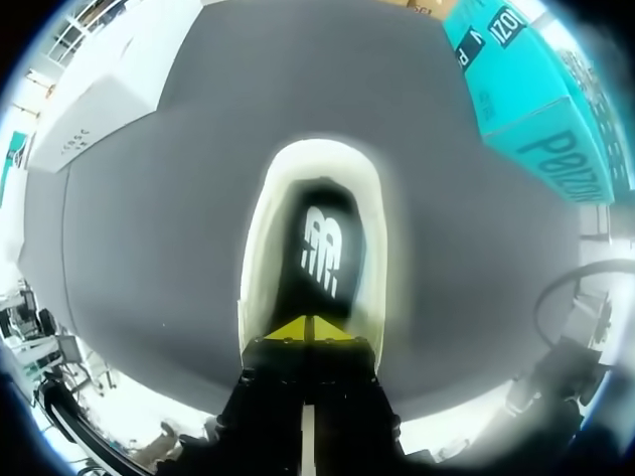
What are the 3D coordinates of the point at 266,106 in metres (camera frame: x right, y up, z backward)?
(-0.051, 0.134, -0.181)

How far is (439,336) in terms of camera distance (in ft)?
0.636

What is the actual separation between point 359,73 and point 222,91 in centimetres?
15.5

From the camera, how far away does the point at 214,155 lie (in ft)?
0.594

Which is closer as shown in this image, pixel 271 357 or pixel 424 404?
pixel 271 357

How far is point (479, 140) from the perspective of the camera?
190 mm

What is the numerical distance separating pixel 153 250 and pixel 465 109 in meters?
0.415

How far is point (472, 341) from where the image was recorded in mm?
197

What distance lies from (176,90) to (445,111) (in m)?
0.334

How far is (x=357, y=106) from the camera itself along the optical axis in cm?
18.5

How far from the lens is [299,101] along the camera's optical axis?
0.182 m

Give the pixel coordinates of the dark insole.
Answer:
(321, 249)

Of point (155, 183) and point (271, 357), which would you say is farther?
point (155, 183)

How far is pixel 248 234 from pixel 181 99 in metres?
0.194

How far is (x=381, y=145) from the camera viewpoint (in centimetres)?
18.6

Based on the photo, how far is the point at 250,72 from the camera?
17.9 centimetres

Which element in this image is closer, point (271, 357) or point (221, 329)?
point (271, 357)

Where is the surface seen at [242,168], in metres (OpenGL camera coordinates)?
(-0.070, 0.065, -0.183)
